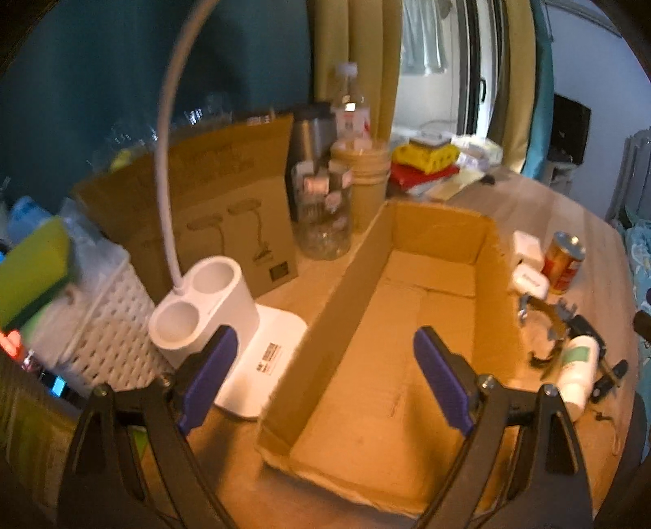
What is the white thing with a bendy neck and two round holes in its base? A desk lamp.
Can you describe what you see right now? Your two gripper fingers are reaching over a cluttered wooden table with an empty cardboard box, a white desk lamp, a white basket, bottles and a can, with curtains and a doorway behind.
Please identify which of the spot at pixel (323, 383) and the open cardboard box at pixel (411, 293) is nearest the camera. the spot at pixel (323, 383)
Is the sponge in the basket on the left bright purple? No, the sponge on the left is green.
